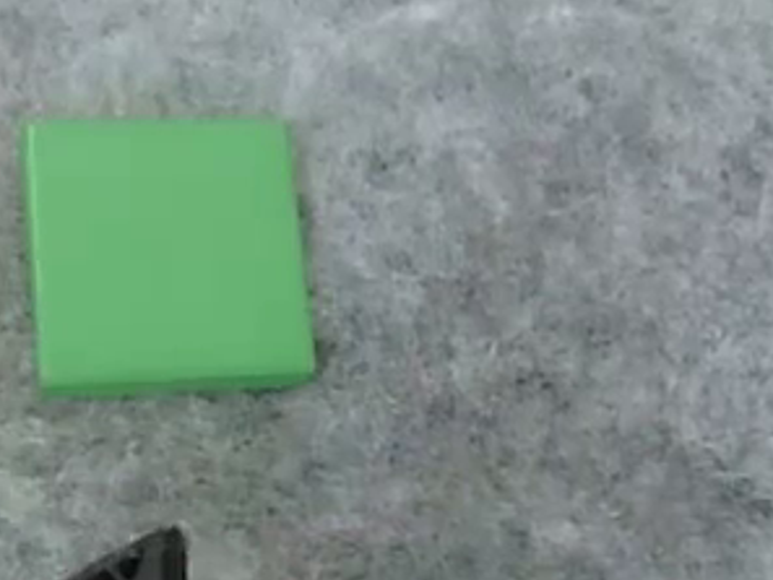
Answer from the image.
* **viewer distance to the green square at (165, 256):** 6 inches.
